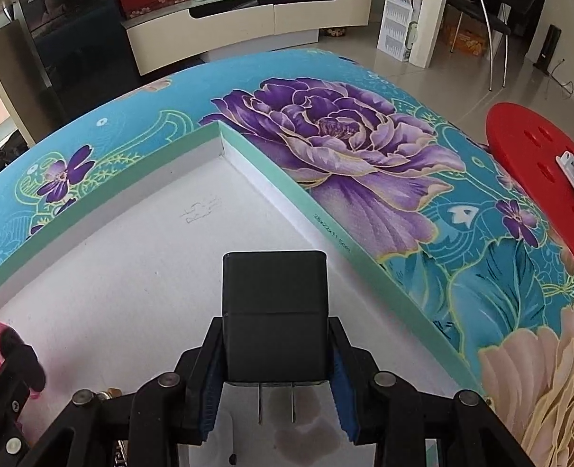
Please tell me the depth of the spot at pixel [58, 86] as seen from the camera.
That's 735mm.

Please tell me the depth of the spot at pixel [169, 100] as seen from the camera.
That's 252mm.

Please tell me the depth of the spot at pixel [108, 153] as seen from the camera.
That's 217mm.

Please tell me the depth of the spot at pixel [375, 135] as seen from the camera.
That's 223mm.

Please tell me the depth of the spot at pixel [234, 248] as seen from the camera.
That's 168mm.

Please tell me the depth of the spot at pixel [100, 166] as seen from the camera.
That's 209mm.

